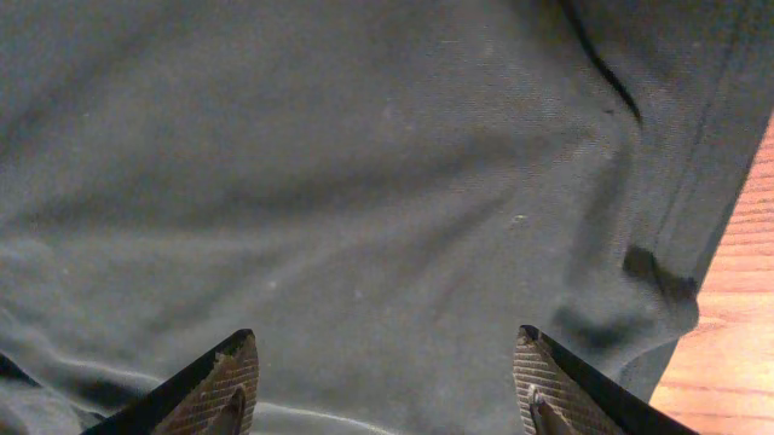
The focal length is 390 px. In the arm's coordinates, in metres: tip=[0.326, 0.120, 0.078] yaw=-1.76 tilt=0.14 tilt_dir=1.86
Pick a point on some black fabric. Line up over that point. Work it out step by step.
Black fabric: pixel (377, 180)
Going straight down, the gripper lands at: (409, 197)
Offset right in the image ≈ -0.014 m
Offset up in the image ≈ 0.008 m
Image right, in the arm's axes = (cos(yaw), sin(yaw)) = (cos(-1.76), sin(-1.76)) = (-0.188, -0.982)
Image up, in the arm's axes = (-sin(yaw), cos(yaw)) = (0.982, -0.188)
Move = offset right × image right + offset up × image up = -0.014 × (-0.188, -0.982) + 0.008 × (0.982, -0.188) = (0.010, 0.012) m
Target = tip + move = (0.326, 0.120) + (0.010, 0.012) = (0.336, 0.132) m
Distance to move = √(0.010² + 0.012²) = 0.016 m
Lined up already (within 0.02 m)? 0.016 < 0.02, so yes
